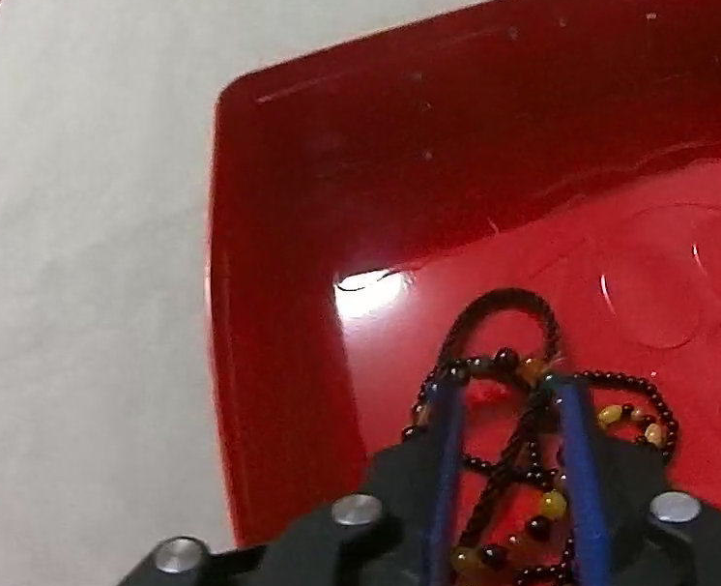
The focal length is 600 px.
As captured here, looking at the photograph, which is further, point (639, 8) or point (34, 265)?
point (34, 265)

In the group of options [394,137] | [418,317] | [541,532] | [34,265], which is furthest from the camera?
[34,265]

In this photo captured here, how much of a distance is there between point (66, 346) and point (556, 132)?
9.53 inches

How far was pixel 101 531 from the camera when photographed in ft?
0.665

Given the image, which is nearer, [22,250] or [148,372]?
[148,372]

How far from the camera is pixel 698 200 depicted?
20.3 cm

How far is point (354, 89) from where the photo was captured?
0.217 m

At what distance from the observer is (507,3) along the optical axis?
19.7 cm

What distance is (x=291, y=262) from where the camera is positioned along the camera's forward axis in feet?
0.743

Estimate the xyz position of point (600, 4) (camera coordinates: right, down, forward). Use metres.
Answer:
(0.089, -0.113, 0.198)

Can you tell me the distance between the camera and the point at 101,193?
1.002 ft

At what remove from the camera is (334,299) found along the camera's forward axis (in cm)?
22.8

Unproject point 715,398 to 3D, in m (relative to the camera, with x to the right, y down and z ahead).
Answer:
(0.112, 0.037, 0.165)

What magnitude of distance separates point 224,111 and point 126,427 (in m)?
0.127

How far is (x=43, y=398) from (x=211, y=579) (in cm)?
21.4

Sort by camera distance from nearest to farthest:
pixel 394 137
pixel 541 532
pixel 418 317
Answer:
pixel 541 532
pixel 418 317
pixel 394 137

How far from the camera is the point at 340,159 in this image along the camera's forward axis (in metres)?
0.238

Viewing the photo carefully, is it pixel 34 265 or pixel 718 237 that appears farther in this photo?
pixel 34 265

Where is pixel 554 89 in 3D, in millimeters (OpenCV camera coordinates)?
(78, -85, 226)

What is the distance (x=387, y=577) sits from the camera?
0.071 metres

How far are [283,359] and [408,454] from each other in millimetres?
100

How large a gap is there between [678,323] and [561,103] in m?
0.108

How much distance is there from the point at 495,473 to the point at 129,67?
357 mm
